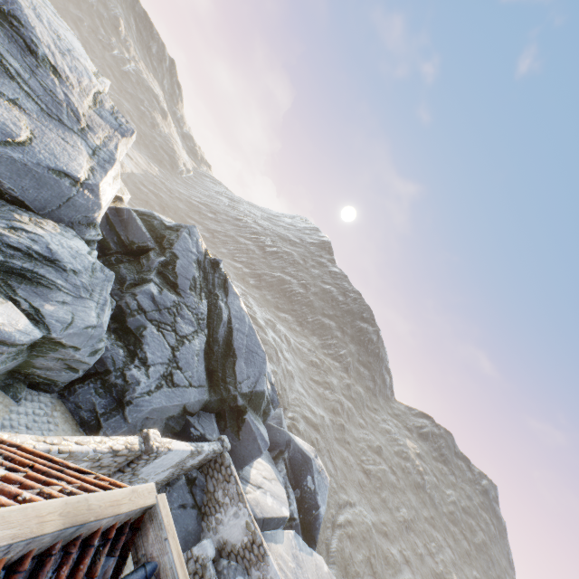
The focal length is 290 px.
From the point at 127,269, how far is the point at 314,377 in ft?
178

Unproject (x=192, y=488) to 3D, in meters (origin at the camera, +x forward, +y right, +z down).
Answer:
(12.81, -4.30, 8.83)

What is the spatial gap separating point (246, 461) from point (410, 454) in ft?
245

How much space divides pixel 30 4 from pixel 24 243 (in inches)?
451

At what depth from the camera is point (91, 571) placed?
2.27 meters

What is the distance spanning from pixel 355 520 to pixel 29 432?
1700 inches

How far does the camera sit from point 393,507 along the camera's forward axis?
51656mm

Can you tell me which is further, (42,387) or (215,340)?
(215,340)

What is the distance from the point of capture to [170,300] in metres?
14.9

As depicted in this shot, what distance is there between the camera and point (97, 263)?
11.6 m

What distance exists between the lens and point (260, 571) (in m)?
11.6

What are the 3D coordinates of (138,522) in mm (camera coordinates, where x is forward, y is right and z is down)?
(2701, -1405, 2174)

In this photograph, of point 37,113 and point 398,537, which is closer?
point 37,113

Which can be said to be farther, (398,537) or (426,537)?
(426,537)

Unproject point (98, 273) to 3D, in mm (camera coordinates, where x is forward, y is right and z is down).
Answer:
(11445, -7565, -626)

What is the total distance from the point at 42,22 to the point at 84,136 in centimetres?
515

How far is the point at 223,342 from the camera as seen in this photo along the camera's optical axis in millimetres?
17406

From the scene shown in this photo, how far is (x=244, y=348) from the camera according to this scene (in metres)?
18.3

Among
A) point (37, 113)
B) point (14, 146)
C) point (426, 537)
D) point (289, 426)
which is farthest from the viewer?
point (426, 537)

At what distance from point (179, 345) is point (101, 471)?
6.69 metres

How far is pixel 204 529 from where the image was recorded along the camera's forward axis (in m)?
12.4

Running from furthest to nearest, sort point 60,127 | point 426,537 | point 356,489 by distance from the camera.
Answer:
point 426,537 → point 356,489 → point 60,127

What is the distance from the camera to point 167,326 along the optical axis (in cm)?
1402
